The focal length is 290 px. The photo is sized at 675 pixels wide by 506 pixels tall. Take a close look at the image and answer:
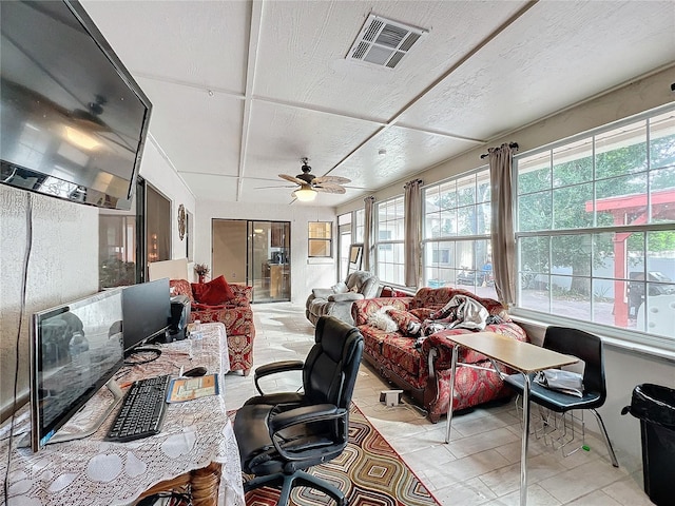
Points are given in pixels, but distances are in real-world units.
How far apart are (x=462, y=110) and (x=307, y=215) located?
18.5 feet

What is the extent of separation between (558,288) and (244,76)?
3.19 metres

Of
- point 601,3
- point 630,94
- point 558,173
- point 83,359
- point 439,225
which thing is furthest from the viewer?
point 439,225

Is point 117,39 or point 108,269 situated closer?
point 117,39

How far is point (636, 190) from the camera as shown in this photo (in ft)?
7.15

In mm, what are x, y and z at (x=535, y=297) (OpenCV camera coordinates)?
(1986, 450, 2938)

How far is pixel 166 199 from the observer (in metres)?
4.06

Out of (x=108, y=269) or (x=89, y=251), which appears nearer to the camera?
(x=89, y=251)

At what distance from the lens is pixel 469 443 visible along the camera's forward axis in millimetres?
2133

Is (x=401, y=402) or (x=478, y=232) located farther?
(x=478, y=232)

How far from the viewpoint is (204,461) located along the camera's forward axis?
3.00ft

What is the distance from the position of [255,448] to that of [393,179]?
4.49 m

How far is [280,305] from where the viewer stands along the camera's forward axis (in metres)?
7.36

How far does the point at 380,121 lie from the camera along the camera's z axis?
2.74m

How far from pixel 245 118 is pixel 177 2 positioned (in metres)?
1.22

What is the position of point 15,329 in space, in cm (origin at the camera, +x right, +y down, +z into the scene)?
(-123, 29, 112)

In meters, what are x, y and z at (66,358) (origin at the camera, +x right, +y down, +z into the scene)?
(-0.88, 0.35, 0.95)

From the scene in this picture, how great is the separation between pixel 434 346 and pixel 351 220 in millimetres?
5048

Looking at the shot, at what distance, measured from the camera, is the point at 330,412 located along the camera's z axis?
1.37 meters

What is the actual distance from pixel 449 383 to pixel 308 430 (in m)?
1.33

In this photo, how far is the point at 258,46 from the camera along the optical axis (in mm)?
1706

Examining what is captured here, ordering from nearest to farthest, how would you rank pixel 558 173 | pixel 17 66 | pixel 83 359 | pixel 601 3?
pixel 17 66, pixel 83 359, pixel 601 3, pixel 558 173

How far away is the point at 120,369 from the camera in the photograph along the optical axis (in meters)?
1.48
